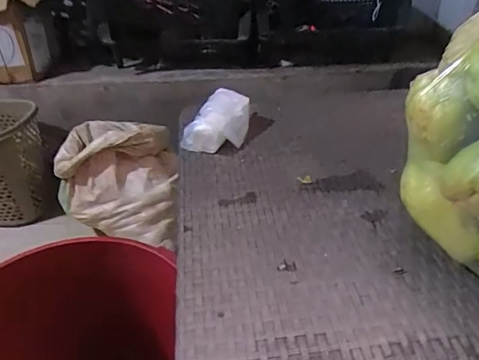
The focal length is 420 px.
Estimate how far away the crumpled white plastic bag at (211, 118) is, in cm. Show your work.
Endpoints: (184, 128), (248, 128)
Real size ≈ 11.1 cm
Apparent size = 248 - 184 = 64 px
Depth = focal length · real size / apparent size = 420 · 11.1 / 64 = 72.8 cm
